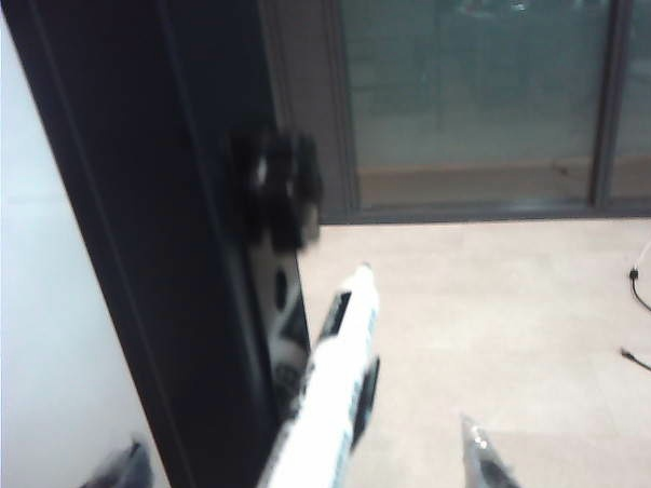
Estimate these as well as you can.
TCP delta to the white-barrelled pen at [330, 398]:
0 centimeters to the right; 0 centimeters up; 1 centimeter forward
